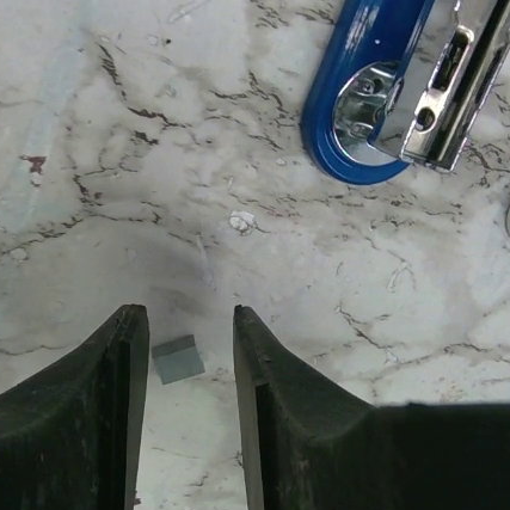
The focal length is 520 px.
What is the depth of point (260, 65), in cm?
14.0
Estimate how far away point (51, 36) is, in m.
0.129
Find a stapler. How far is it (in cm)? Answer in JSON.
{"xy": [421, 38], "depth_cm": 12.1}
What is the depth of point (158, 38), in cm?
13.3
